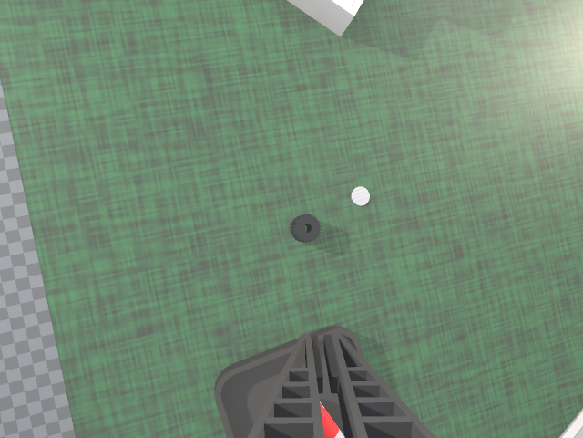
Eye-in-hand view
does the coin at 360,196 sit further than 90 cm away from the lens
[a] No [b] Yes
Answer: [a]
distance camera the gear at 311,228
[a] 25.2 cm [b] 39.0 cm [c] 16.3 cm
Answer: [b]
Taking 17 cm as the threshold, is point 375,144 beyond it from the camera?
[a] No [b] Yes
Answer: [b]
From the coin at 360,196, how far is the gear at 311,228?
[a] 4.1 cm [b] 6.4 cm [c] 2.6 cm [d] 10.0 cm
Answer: [b]
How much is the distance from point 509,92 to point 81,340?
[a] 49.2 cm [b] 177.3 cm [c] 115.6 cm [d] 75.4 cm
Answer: [a]
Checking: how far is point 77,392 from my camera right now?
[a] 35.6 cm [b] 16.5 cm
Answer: [a]
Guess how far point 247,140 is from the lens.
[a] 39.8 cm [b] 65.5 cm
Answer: [a]
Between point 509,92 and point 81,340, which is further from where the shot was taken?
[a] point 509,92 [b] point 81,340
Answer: [a]
